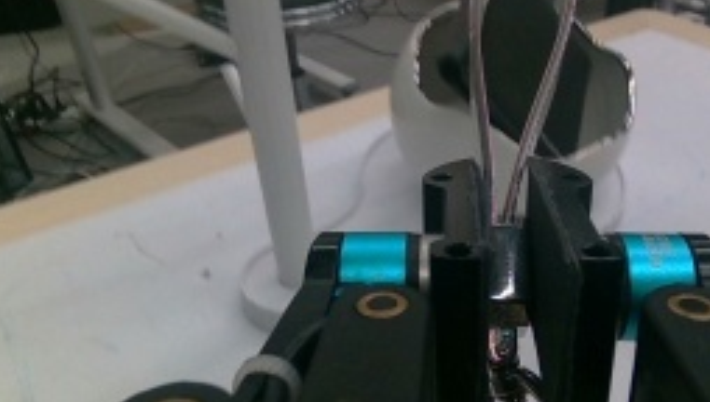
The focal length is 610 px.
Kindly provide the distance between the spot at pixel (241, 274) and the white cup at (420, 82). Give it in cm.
13.3 centimetres or so.

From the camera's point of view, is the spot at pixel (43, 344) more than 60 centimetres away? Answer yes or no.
No.

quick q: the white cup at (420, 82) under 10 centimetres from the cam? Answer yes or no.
No.

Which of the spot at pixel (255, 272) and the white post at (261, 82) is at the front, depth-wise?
Pretty sure it's the white post at (261, 82).

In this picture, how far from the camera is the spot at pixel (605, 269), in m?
Roughly 0.075 metres.

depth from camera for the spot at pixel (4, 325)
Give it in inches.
Depth: 12.7 inches.

